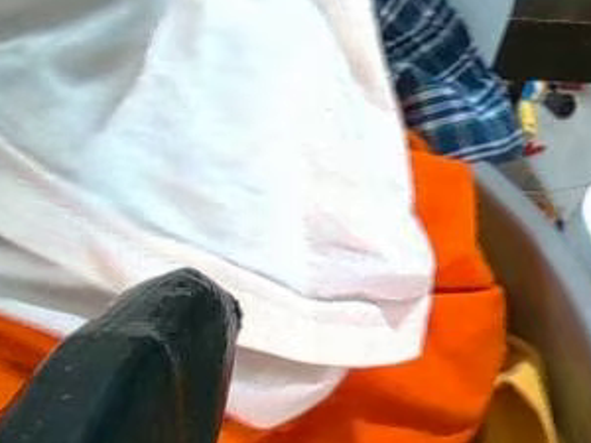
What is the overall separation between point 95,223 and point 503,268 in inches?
7.31

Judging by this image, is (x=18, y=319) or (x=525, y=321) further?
(x=525, y=321)

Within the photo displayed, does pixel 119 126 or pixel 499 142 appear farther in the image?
pixel 499 142

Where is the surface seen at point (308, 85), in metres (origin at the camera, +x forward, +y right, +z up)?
(0.216, 0.004, 0.036)

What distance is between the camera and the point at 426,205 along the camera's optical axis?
245 millimetres

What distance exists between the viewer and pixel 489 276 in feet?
0.884

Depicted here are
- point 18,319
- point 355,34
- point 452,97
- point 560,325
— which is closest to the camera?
point 18,319

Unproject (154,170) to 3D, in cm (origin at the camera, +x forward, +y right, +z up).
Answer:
(17.5, -2.9, 1.0)

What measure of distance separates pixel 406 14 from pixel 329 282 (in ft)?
0.569

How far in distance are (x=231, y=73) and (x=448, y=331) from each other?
0.107 m

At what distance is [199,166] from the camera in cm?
18.3

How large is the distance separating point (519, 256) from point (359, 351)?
0.129m

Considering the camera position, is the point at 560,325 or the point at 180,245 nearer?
the point at 180,245

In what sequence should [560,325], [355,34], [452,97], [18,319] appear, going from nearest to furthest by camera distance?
[18,319], [355,34], [560,325], [452,97]

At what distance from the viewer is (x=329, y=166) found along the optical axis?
0.681ft

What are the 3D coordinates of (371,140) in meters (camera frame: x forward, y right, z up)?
(0.222, 0.022, 0.022)

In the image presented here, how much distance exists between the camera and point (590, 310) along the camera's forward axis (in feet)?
0.886

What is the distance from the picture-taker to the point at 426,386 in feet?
0.783

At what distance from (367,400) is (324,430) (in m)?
0.017

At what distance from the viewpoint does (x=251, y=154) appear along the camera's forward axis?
7.66 inches

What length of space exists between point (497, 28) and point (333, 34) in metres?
0.168

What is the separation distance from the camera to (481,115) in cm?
32.9

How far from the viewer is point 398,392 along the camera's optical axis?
0.233 m
